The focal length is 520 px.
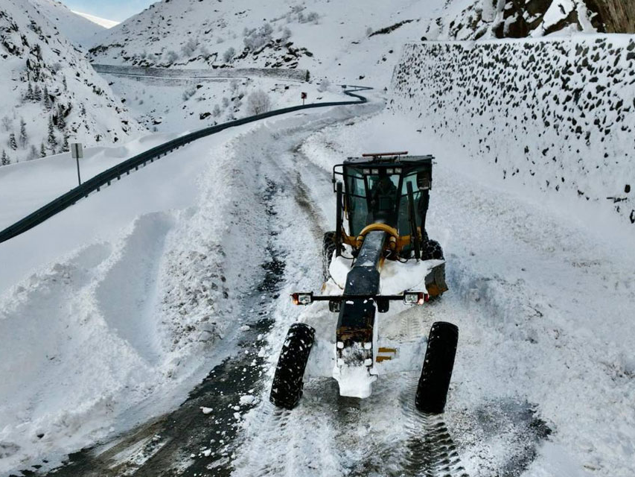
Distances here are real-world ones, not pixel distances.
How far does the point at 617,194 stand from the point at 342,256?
684 cm

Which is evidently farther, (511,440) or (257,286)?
(257,286)

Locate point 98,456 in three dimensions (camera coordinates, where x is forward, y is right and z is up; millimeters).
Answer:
(5442, -2345, -2330)

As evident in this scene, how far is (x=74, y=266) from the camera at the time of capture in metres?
9.58

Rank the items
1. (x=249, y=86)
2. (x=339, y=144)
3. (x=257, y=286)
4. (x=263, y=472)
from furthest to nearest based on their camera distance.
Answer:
1. (x=249, y=86)
2. (x=339, y=144)
3. (x=257, y=286)
4. (x=263, y=472)

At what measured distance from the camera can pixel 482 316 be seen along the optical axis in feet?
26.5

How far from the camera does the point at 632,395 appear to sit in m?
5.88

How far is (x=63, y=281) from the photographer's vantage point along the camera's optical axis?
29.8 feet

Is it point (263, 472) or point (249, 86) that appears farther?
point (249, 86)

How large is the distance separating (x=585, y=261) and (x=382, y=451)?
6.50 m

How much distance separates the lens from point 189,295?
30.0 ft

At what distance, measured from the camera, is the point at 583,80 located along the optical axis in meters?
13.5

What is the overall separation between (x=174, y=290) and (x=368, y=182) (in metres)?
4.22

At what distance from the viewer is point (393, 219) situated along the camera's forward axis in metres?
7.96

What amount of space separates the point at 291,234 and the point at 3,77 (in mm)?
34111

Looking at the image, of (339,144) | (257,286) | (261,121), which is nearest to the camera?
(257,286)

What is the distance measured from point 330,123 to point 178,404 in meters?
26.4

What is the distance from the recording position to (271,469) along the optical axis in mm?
5095

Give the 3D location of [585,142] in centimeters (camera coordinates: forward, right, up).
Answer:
(1263, 628, 225)

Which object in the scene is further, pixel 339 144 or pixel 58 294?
pixel 339 144

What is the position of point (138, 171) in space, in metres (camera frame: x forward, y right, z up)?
(18.25, -6.39, 2.41)

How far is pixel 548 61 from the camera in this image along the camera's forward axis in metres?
15.6

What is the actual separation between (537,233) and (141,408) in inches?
352
